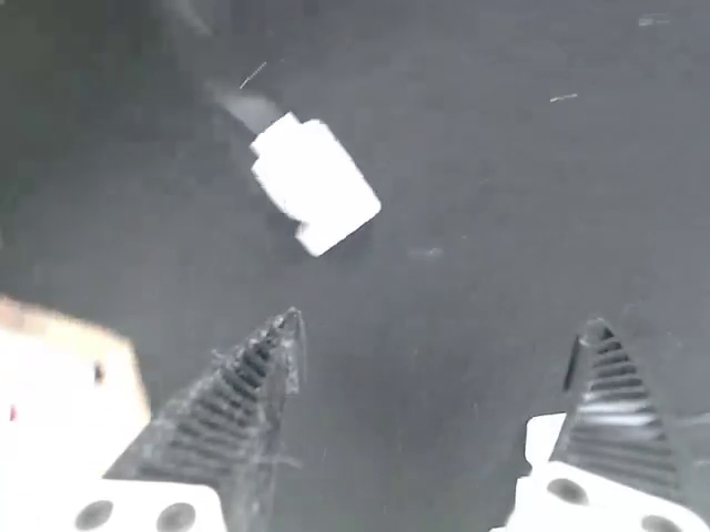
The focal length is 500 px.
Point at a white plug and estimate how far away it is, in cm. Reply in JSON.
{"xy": [306, 172], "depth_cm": 22.3}
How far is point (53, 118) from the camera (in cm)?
19.9
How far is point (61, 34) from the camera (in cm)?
19.3
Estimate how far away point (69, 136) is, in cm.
20.2
